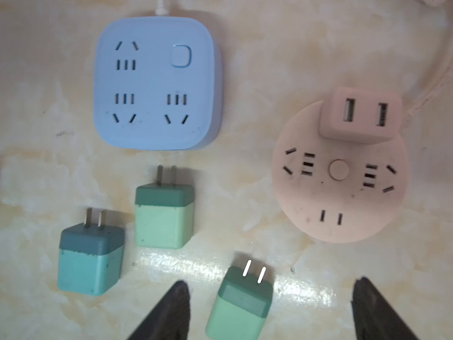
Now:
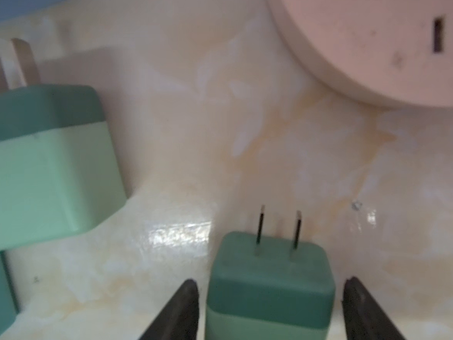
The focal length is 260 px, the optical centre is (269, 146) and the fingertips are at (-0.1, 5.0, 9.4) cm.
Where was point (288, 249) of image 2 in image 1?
[256, 281]
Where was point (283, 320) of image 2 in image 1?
[247, 310]
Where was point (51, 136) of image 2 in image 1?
[179, 209]
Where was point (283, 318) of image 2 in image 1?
[247, 309]
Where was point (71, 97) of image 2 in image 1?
[188, 194]
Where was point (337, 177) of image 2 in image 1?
[286, 254]
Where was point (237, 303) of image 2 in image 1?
[230, 296]
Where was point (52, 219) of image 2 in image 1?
[169, 240]
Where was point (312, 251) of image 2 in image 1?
[266, 285]
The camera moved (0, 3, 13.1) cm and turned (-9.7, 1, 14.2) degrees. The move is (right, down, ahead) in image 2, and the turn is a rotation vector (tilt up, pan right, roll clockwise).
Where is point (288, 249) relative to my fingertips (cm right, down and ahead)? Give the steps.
Same point in image 1: (256, 281)
Lens distortion: small, but non-square pixels can throw off triangulation
Depth ≈ 9.8 cm
Right of the camera ≈ 0.7 cm
Down from the camera ≈ 3.6 cm
Offset = (right, down, depth) - fingertips = (0.7, 3.6, 9.8) - (-0.1, 5.0, 9.4) = (0.8, -1.4, 0.4) cm
Between the fingers? maybe
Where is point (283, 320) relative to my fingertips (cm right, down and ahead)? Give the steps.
Same point in image 1: (247, 310)
Lens distortion: small, but non-square pixels can throw off triangulation
Depth ≈ 8.1 cm
Right of the camera ≈ 0.4 cm
Down from the camera ≈ 5.1 cm
Offset = (right, down, depth) - fingertips = (0.4, 5.1, 8.1) - (-0.1, 5.0, 9.4) = (0.5, 0.1, -1.3) cm
Between the fingers? yes
